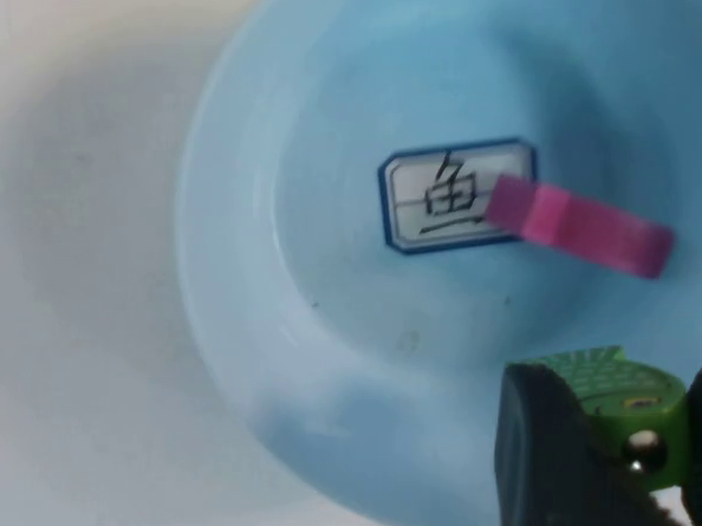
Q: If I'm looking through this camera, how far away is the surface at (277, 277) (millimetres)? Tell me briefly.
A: Roughly 171mm from the viewpoint.
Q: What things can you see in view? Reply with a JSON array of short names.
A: ["light blue dish", "white label with a blue border and a handwritten character", "pink block", "green object", "dark gripper fingers", "white surface"]
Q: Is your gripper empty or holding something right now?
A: Your gripper is holding a green object.
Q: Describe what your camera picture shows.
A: A dark gripper holds a green object over a light blue dish on a white surface, with a pink block resting partly on a blue-bordered label in the dish.
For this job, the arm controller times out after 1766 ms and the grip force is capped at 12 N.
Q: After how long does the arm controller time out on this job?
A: The arm controller times out after 1766 ms.
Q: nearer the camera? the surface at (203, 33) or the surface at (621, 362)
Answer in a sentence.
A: I'd say the surface at (621, 362).
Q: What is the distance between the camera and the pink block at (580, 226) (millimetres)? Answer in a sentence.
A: The pink block at (580, 226) sits about 154mm away.
